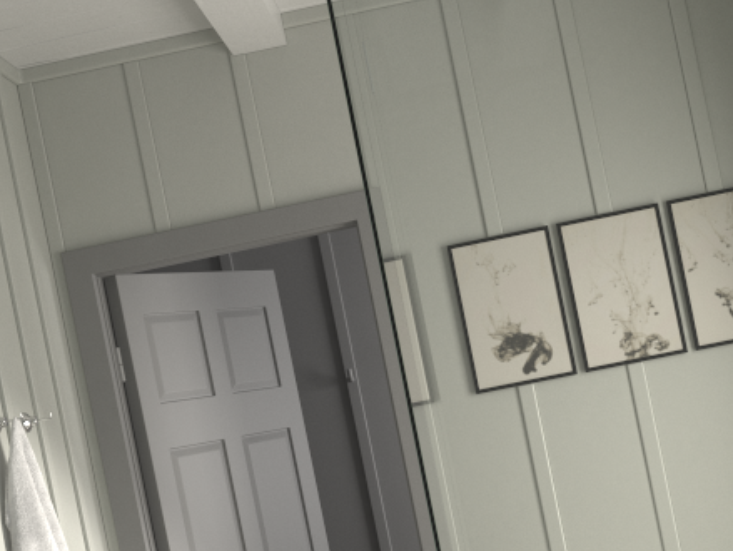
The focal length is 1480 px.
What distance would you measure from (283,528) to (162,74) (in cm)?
157

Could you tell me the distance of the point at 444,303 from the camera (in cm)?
165

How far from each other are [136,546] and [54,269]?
0.90 metres

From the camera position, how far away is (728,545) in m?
1.60

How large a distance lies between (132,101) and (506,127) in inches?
124

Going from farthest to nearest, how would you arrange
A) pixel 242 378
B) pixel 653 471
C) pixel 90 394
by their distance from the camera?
pixel 242 378
pixel 90 394
pixel 653 471

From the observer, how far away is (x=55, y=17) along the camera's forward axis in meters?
4.27

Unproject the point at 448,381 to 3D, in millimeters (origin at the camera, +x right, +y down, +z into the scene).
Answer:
(91, 118, 1638)

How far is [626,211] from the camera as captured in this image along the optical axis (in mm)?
1639

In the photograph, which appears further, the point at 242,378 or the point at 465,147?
the point at 242,378

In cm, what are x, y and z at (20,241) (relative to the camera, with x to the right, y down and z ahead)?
(-100, -10, 435)

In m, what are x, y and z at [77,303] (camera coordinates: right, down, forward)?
(-0.89, 0.09, 4.60)

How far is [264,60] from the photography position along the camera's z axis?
464cm

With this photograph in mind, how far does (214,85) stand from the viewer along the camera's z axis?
15.2 feet

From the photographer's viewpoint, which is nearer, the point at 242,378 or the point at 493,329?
the point at 493,329

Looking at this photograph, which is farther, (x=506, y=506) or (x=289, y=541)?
(x=289, y=541)

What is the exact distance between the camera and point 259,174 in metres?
4.61

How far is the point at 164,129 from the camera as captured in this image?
4648mm

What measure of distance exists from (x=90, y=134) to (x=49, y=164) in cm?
16

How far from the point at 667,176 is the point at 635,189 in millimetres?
38

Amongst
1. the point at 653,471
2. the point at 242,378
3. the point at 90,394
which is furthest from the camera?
the point at 242,378

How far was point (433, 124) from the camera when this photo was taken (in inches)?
65.5

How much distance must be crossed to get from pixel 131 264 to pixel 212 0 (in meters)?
0.93
